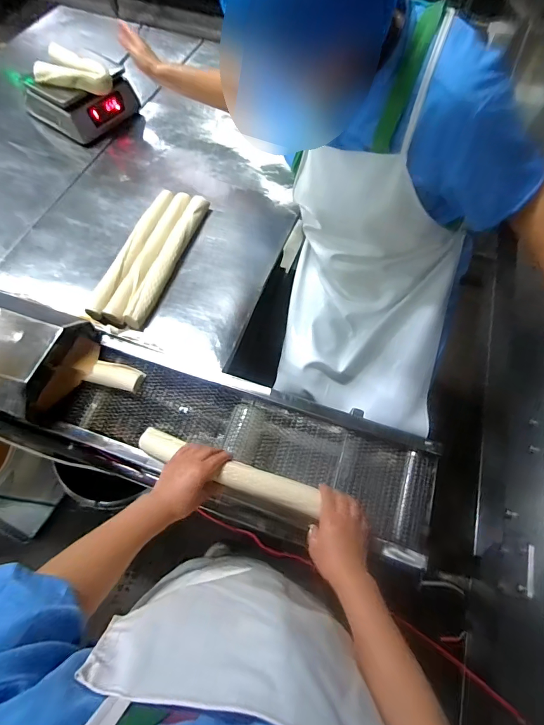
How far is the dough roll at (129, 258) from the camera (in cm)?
87.5
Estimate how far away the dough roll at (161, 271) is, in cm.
86.4
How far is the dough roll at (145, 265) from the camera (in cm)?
87.4
